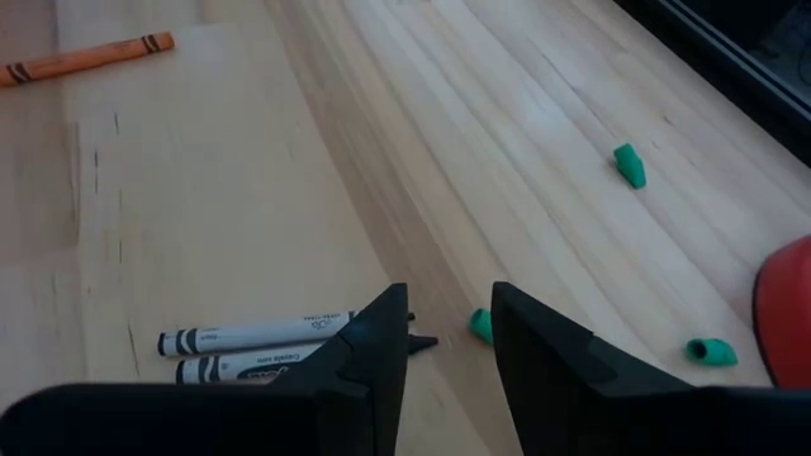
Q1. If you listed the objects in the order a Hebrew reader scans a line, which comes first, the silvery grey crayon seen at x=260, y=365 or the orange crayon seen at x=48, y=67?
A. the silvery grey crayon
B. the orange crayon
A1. A

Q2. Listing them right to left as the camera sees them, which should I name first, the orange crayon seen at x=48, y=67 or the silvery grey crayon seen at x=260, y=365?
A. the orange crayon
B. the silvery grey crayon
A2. B

